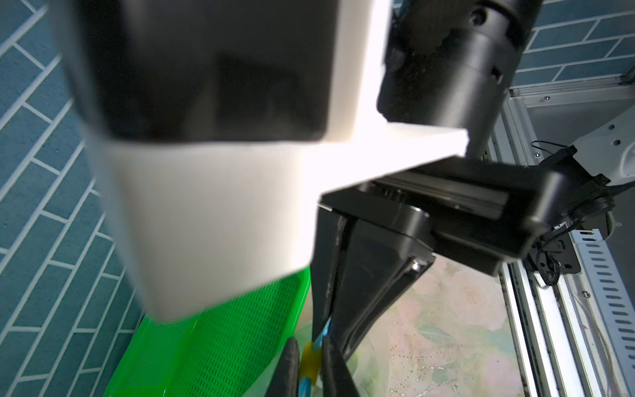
(1) What's the distance from my viewpoint to the spot at 169,326? I need it in mm. Digits only.
Solution: 407
(2) camera to the spot at 547,259 distance pls
I need it in mm. Digits only.
Solution: 369
(3) the depth at the spot at 71,190? I need it in mm. Digits only.
Solution: 359
(4) Estimate, in the real 3D scene, the distance from the spot at 71,190 to the spot at 547,259. I need it in mm. Digits only.
Solution: 789
(5) Let me know whether the spot at 523,106 is farther from the camera than 1000 mm.
Solution: Nope
